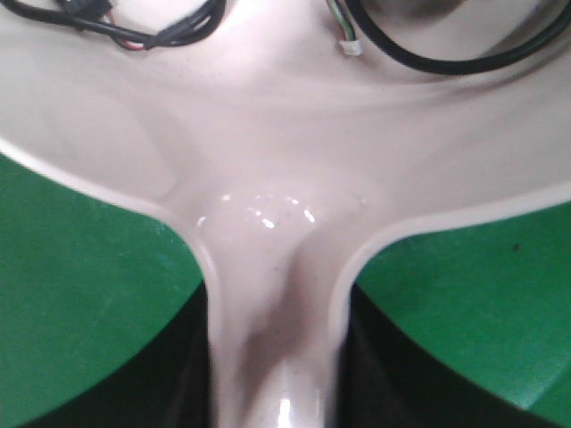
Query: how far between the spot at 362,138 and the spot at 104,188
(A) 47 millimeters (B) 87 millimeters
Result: B
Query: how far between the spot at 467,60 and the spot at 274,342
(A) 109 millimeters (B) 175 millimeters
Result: A
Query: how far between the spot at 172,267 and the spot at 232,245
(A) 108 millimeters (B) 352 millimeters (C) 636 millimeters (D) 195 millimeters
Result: A
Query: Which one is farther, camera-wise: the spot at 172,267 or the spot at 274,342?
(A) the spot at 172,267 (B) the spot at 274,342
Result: A
